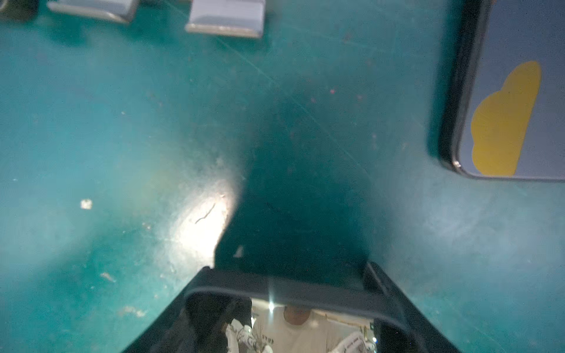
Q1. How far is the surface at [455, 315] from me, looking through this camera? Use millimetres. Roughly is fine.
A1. 102

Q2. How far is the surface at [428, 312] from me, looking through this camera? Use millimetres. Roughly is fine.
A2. 103

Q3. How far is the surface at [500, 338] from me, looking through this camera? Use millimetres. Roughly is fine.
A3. 104

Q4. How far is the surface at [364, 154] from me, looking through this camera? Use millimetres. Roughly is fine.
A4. 86

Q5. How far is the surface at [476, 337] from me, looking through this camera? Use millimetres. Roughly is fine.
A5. 104

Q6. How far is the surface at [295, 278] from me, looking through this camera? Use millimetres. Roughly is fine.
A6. 101

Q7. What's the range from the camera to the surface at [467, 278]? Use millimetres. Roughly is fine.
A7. 97

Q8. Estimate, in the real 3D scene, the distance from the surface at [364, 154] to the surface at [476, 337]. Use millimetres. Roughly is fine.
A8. 113

